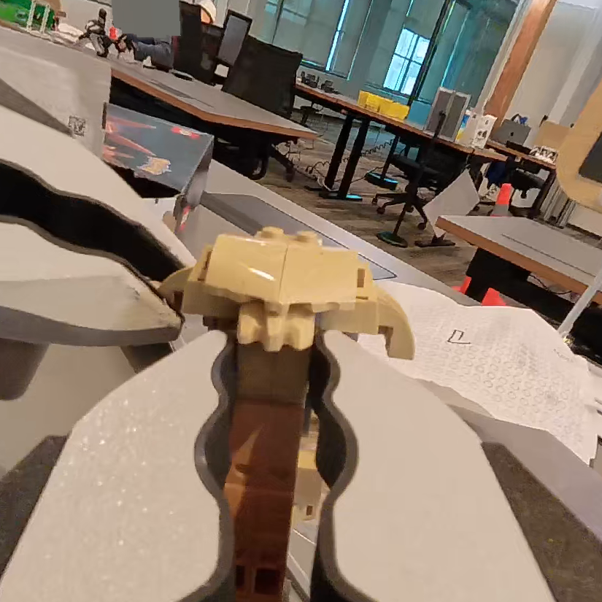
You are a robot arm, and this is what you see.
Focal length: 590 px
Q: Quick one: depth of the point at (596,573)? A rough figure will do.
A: Estimated at 0.07 metres.
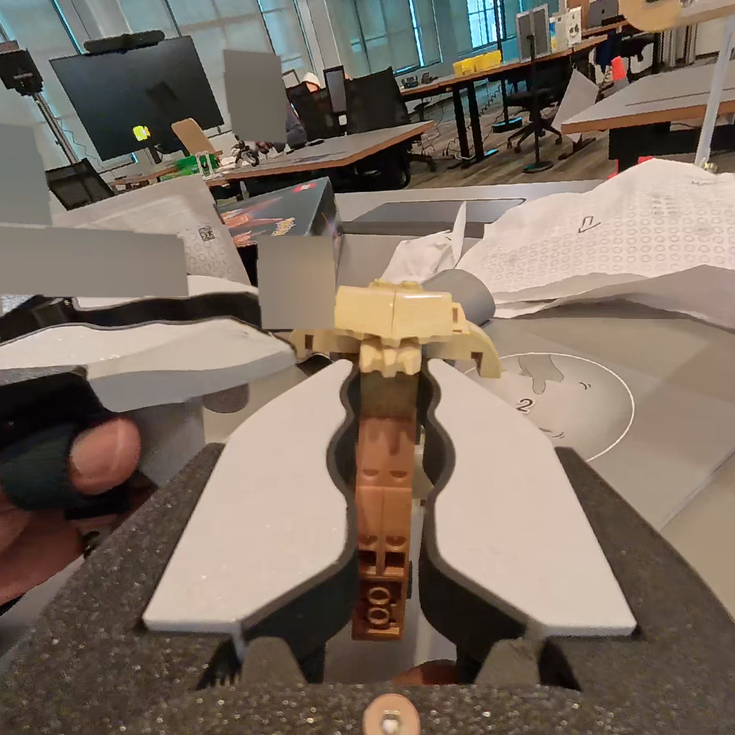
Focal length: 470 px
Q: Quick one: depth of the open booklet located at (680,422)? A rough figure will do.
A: Estimated at 0.23 metres.
